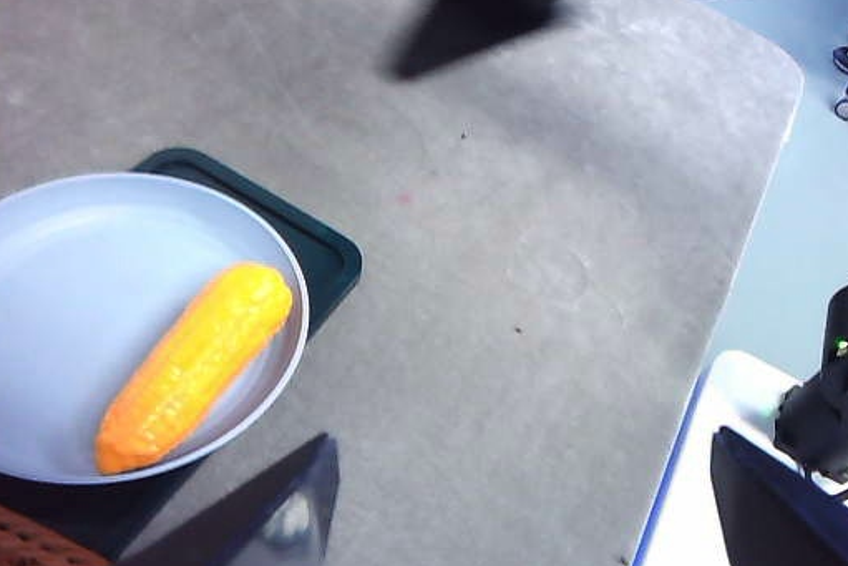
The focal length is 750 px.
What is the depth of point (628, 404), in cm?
51.9
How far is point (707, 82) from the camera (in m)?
0.785
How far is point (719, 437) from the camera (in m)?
0.117
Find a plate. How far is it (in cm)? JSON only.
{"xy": [85, 269], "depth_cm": 45.6}
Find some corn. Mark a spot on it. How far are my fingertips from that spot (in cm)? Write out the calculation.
Where the fingertips would meet: at (532, 450), depth ≈ 12.3 cm
Corn: at (194, 365), depth ≈ 39.8 cm
Ahead = object depth − fingertip depth = 39.8 − 12.3 = 27.5 cm
Right of the fingertips ≈ -17.6 cm
Down from the fingertips ≈ 2.1 cm
Total distance = √(ahead² + right² + down²) = √(27.5² + (-17.6)² + 2.1²) = 32.7 cm
